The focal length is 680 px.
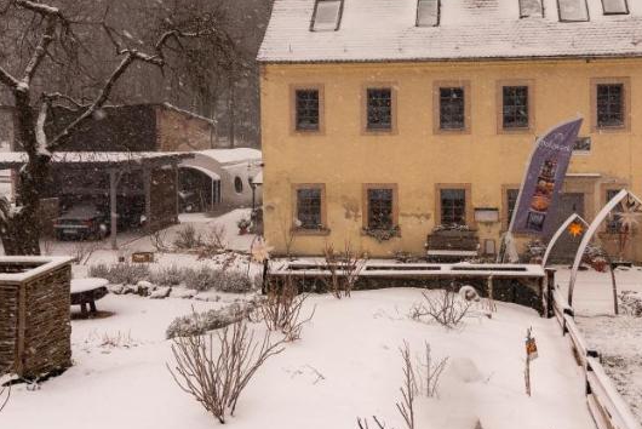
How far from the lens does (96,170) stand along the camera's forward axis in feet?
93.7

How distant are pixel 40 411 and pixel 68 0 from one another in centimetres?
3750

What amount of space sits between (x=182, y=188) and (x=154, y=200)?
4.33 m

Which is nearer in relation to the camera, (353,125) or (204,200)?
(353,125)

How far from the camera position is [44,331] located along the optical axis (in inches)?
334

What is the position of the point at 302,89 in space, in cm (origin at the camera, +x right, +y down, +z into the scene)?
(-52, -392, 2078)

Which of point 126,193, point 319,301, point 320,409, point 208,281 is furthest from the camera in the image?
point 126,193

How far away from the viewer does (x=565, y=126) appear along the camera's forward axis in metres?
15.6

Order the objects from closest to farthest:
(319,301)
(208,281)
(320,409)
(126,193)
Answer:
(320,409) → (319,301) → (208,281) → (126,193)

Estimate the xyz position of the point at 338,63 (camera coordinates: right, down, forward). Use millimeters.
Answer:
(582, -4580, 20078)

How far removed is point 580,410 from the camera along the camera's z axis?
7724 millimetres

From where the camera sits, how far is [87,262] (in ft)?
71.6

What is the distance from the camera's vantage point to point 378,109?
2040cm

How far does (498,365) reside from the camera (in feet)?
28.8

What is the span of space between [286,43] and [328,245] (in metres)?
6.37

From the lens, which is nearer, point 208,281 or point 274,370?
point 274,370

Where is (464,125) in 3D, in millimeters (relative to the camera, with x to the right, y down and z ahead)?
(4352, -2690, 19813)

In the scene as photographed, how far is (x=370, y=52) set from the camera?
2000cm

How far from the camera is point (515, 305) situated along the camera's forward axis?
1218cm

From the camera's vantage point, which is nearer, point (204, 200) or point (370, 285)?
point (370, 285)

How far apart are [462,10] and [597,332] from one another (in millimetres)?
11147

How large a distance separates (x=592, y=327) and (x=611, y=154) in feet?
23.4

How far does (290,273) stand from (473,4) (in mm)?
12463
